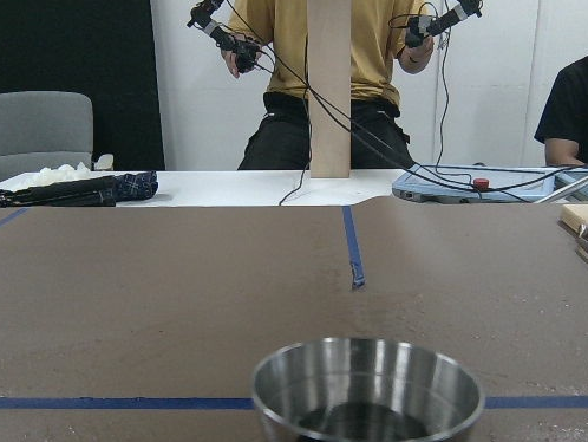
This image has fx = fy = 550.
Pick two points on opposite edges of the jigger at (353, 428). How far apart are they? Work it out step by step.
Actual size ≈ 6.6 cm
Endpoints: (262, 428), (469, 428)
Apparent size = 469 − 262 = 207 px
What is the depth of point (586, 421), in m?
0.287
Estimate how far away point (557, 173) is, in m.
1.150
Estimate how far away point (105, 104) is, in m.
2.315
